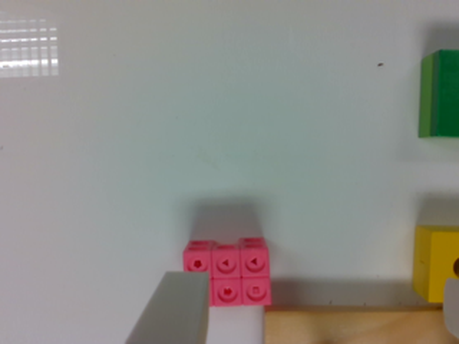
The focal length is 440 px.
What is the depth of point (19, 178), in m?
0.333
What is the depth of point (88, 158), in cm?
33.3
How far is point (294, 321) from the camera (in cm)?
31.8
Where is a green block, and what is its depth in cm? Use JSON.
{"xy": [439, 116], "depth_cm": 30.3}
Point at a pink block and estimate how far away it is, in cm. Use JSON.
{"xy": [256, 288], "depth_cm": 29.9}
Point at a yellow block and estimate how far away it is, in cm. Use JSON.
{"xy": [438, 242], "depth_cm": 30.7}
